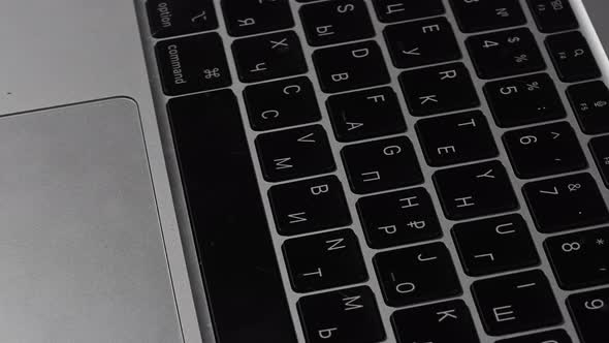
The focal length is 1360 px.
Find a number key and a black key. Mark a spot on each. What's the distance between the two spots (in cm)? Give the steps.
Number key: pixel (544, 150), depth: about 28.7 cm
Black key: pixel (416, 275), depth: about 27.5 cm
Offset across the image: about 3.8 cm
Depth offset = 28.7 - 27.5 = 1.2 cm
Total distance = sqrt(offset across the image^2 + depth offset^2) = sqrt(3.8^2 + 1.2^2) = 4.0 cm
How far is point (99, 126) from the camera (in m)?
0.29
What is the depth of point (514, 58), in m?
0.30
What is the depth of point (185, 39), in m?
0.30
